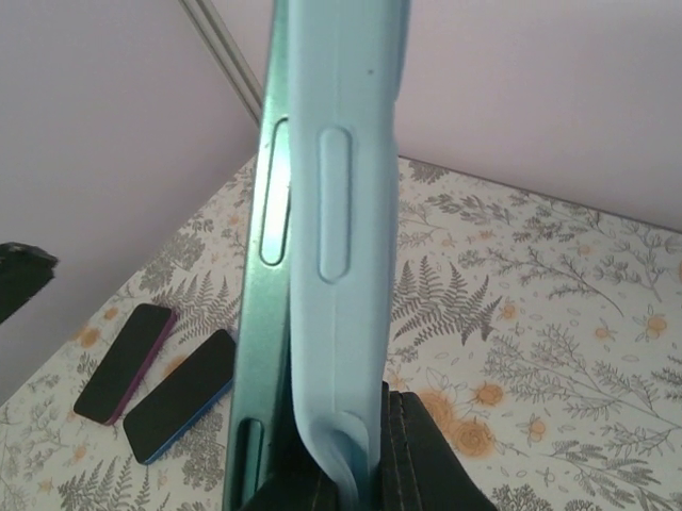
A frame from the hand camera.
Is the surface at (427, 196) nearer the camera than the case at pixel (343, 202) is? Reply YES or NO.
NO
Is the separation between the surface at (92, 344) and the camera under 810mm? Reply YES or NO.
YES
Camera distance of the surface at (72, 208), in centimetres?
63.2cm
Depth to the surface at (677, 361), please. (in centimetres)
33.9cm
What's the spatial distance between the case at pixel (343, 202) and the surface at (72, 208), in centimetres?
68.6cm
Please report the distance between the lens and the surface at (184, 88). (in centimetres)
68.1cm
